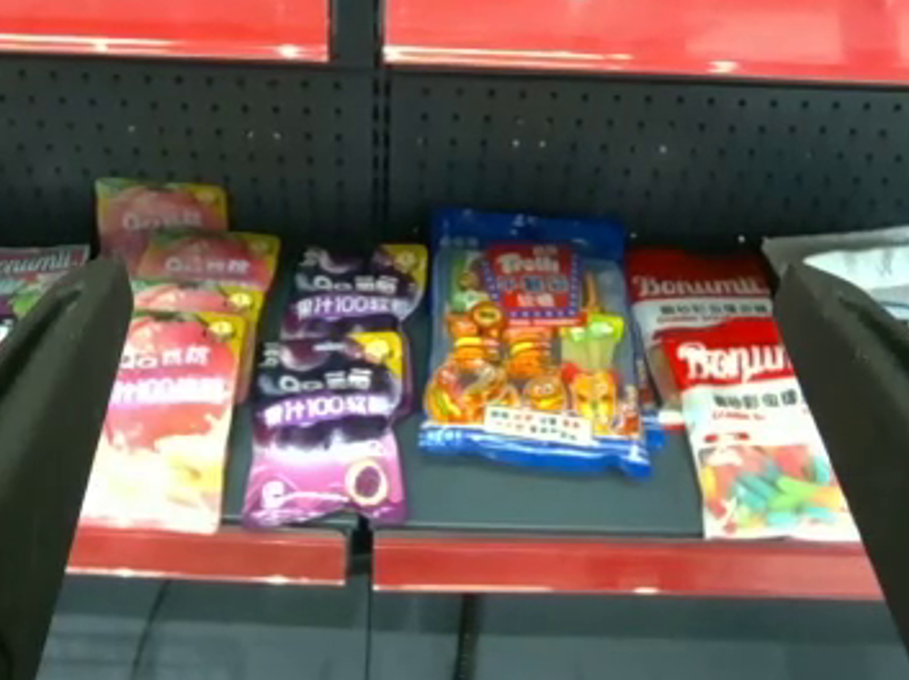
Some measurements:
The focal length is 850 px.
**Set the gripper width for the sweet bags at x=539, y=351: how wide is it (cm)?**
about 15.1 cm

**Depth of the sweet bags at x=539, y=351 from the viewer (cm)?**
about 61.7 cm

